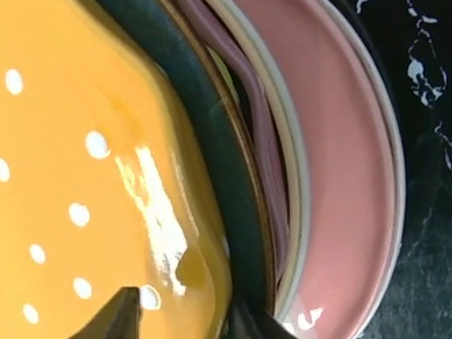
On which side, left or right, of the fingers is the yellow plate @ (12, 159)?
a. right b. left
b
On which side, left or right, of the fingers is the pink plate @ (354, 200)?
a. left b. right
b
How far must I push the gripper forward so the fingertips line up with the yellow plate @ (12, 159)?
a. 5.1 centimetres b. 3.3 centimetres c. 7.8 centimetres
a
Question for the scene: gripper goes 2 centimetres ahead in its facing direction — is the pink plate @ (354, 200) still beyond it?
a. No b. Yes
b
